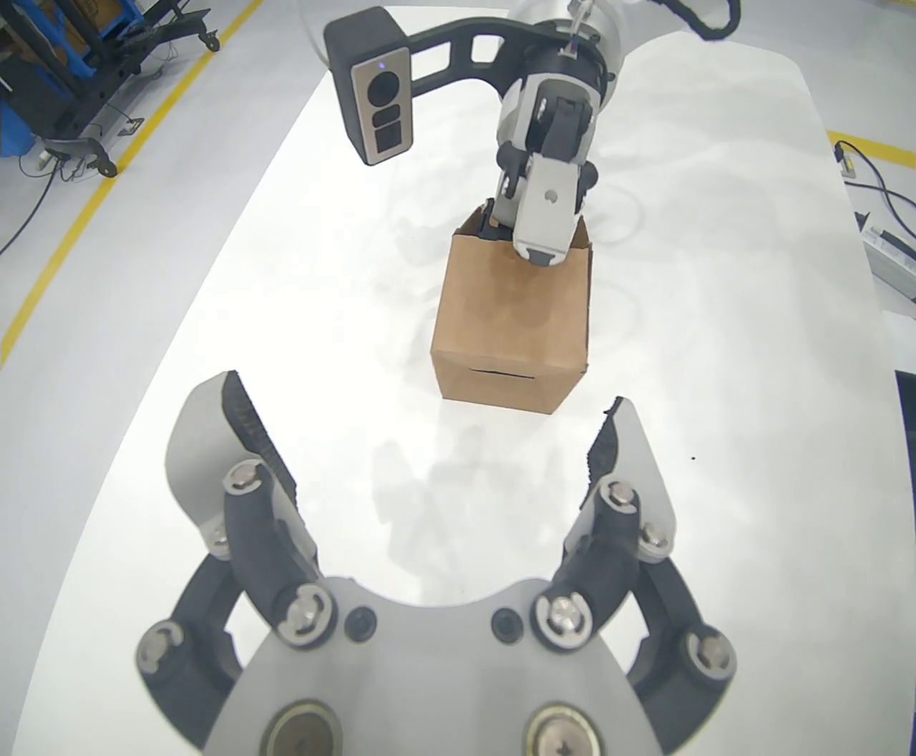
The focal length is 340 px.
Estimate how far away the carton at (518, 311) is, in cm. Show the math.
Physical size ≈ 8.0 cm
Opposite edges: (439, 302), (588, 319)
Size in the image = √((588 - 439)² + (319 - 302)²) = 150 px
Depth = focal length × physical size / size in the image = 340 × 8.0 / 150 = 18.1 cm
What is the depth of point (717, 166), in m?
0.321
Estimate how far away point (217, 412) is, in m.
0.081
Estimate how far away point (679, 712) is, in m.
0.053
